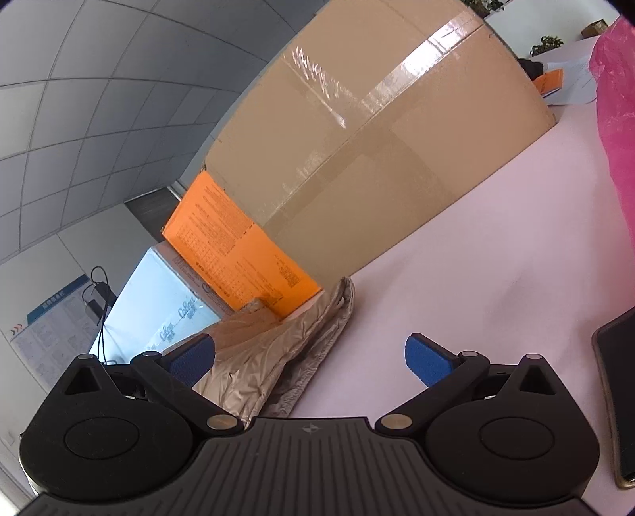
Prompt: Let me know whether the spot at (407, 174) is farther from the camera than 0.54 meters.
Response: No.

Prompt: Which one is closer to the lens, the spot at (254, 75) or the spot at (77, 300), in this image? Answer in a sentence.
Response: Of the spot at (254, 75) and the spot at (77, 300), the camera is closer to the spot at (77, 300).

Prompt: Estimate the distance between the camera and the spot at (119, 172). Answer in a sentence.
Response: From the look of it, the spot at (119, 172) is 2.83 meters from the camera.

